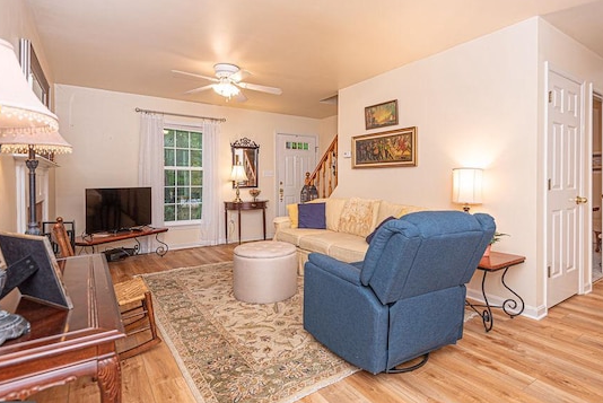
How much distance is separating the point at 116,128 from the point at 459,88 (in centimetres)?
477

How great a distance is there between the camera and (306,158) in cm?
718

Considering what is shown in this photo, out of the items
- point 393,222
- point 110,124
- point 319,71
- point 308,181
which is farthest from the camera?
point 308,181

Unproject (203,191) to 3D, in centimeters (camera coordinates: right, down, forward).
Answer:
(-169, -19, 604)

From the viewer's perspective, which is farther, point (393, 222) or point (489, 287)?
point (489, 287)

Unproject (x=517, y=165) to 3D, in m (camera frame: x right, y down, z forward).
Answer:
(1.90, -0.32, 2.88)

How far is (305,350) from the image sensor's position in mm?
2355

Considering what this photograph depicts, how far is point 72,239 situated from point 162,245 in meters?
1.47

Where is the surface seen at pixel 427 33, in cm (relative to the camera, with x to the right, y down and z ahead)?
(116, -155, 299)

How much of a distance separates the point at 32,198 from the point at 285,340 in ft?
5.79

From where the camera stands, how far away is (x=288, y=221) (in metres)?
4.70

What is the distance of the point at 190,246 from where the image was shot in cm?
591

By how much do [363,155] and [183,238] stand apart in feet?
11.0

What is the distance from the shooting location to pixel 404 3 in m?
2.48

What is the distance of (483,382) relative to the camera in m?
1.95

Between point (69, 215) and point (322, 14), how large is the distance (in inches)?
176

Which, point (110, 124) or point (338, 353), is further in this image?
point (110, 124)

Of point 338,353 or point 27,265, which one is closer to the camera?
point 27,265

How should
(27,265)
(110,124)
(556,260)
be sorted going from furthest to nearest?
(110,124)
(556,260)
(27,265)

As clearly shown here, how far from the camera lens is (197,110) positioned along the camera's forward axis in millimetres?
5852

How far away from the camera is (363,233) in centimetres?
406

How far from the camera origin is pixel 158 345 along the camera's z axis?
8.20 feet

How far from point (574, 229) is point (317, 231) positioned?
107 inches
